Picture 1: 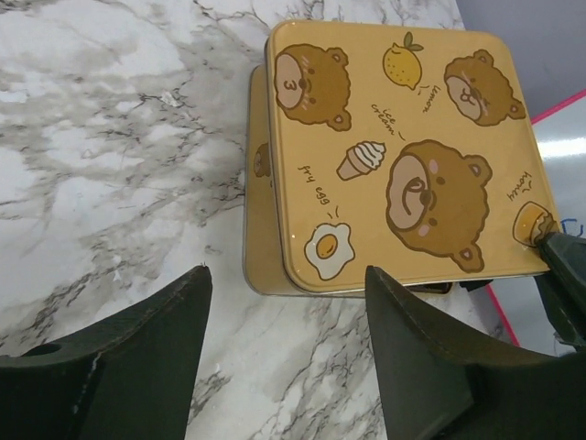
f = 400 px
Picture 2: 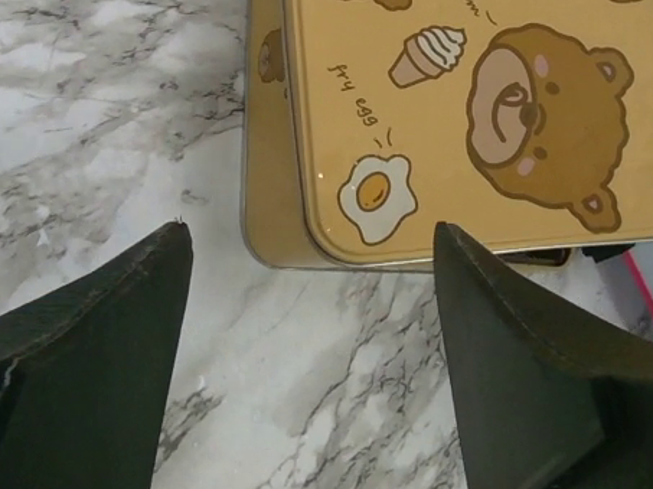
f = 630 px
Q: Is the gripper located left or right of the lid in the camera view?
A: left
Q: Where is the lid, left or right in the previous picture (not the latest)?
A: right
